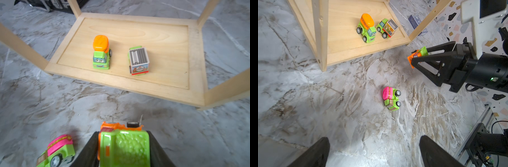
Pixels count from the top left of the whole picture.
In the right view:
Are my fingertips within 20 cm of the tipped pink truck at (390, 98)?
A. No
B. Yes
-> B.
